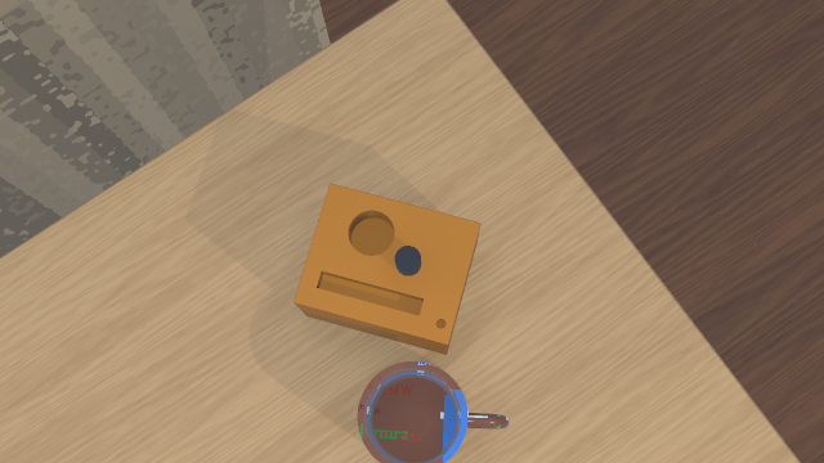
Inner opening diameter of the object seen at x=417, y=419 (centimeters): 6.8
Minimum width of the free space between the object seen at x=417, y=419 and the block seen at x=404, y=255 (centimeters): 1.6
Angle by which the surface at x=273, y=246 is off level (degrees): 0
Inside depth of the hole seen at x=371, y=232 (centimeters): 2.3
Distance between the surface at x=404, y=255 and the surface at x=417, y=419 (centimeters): 14.6
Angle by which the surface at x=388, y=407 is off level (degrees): 0
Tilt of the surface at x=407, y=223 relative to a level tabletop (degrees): 0
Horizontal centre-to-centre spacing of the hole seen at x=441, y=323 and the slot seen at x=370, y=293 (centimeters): 5.6
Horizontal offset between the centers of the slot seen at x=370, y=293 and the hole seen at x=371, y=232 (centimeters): 4.5
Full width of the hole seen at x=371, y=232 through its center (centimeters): 3.4
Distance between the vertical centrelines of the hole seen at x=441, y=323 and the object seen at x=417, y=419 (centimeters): 6.8
